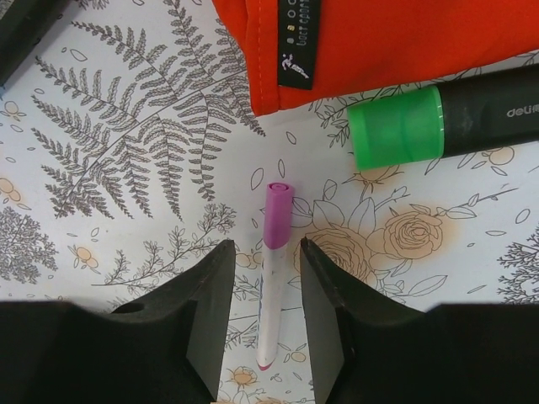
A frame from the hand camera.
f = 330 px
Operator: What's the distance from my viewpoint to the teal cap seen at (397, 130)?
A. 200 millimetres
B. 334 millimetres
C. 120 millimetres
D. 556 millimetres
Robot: C
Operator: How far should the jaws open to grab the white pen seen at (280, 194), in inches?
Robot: 0.5 inches
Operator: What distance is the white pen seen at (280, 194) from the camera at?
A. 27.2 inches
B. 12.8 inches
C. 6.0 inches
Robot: C
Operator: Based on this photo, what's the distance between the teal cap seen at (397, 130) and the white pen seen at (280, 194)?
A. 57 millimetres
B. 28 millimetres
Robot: A
